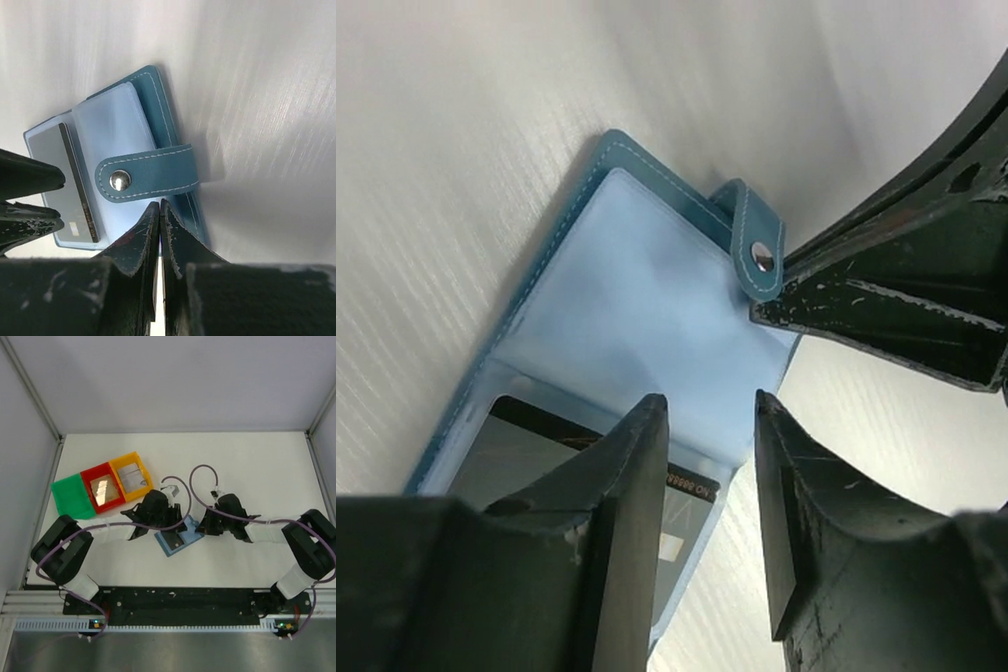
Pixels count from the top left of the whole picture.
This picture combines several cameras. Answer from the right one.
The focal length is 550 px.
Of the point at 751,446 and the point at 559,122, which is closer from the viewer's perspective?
the point at 559,122

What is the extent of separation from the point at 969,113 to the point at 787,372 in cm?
10.8

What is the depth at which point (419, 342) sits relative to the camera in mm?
150

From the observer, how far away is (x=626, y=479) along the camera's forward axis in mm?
88

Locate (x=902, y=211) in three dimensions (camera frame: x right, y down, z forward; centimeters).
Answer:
(6.1, -3.3, 14.1)

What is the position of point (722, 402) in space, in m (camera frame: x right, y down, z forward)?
(0.018, 0.023, 0.187)

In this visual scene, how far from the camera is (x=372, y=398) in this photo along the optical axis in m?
0.147

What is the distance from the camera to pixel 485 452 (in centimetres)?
15.7

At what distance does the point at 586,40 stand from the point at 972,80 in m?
0.180

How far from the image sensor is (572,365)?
16.3 cm

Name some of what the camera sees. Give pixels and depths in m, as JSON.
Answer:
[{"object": "dark card", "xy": [538, 448], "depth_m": 0.161}, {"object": "open card holder", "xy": [635, 302], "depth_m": 0.167}]

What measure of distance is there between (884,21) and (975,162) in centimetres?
11.6

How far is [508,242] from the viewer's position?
0.157 meters

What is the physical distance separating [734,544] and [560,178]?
0.148 meters

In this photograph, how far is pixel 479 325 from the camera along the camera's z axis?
156 millimetres

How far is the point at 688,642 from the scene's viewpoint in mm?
210

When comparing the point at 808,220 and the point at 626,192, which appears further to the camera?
the point at 808,220

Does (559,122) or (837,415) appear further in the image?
(837,415)
